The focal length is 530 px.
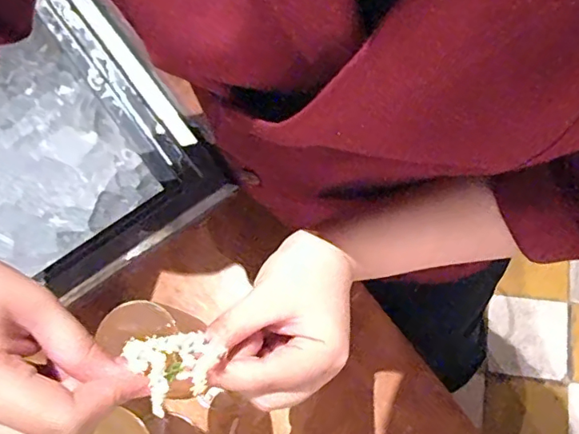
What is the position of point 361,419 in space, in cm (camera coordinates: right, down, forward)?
(6.6, 18.7, 47.1)

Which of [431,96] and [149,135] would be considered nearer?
[431,96]

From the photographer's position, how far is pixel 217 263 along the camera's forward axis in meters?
0.541

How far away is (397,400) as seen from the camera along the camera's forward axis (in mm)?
474

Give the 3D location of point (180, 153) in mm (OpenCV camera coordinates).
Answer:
(-118, -68, 598)

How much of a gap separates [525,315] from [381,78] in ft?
4.174

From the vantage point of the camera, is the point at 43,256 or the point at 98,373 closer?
the point at 98,373

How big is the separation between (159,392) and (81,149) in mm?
527

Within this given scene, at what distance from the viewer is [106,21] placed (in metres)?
0.634

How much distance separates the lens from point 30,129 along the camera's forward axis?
2.312 feet

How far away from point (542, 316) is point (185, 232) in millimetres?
1083

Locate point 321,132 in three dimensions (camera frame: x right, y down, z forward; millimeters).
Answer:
(15, -40, 257)

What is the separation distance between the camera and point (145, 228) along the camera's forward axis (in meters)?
0.559

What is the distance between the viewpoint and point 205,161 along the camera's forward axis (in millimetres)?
580

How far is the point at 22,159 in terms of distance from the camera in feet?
2.201

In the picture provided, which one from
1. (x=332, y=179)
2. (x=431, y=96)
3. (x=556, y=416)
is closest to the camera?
(x=431, y=96)

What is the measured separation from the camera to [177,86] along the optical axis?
607 millimetres

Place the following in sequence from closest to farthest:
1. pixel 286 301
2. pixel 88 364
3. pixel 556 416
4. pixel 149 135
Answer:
pixel 88 364 → pixel 286 301 → pixel 149 135 → pixel 556 416

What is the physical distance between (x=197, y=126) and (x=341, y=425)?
346 millimetres

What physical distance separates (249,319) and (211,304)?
0.243m

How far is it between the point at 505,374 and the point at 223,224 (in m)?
1.019

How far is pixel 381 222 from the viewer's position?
13.26 inches
